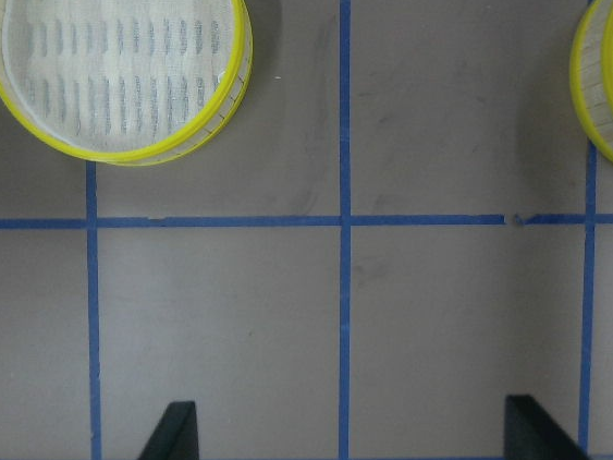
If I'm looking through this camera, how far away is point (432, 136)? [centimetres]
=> 48
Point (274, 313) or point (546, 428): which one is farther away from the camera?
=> point (274, 313)
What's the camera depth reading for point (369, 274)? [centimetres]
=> 49
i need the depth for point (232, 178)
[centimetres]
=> 48
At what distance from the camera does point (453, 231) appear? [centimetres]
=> 49
